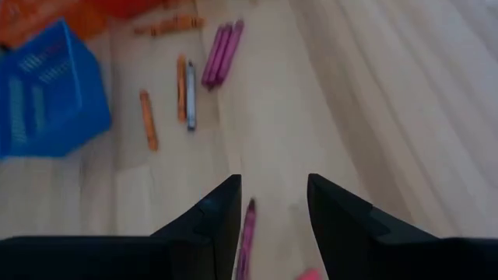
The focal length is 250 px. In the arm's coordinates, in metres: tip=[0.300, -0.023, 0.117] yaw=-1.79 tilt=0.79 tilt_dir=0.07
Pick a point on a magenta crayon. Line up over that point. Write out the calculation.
Magenta crayon: at (236, 35)
Going straight down, the gripper lands at: (302, 213)
Gap right in the picture ~ -0.062 m
Gap up in the picture ~ 0.203 m
Picture right, in the arm's axes = (cos(yaw), sin(yaw)) = (cos(-1.79), sin(-1.79)) = (-0.217, -0.976)
Picture up, in the arm's axes = (-sin(yaw), cos(yaw)) = (0.976, -0.217)
Move = gap right * picture right + gap up * picture up = -0.062 * (-0.217, -0.976) + 0.203 * (0.976, -0.217) = (0.212, 0.016) m
Goal = tip + move = (0.300, -0.023) + (0.212, 0.016) = (0.512, -0.007) m
Length of the move = sqrt(0.212**2 + 0.016**2) = 0.213 m
Already lined up (within 0.02 m)? 0.213 >= 0.02, so no
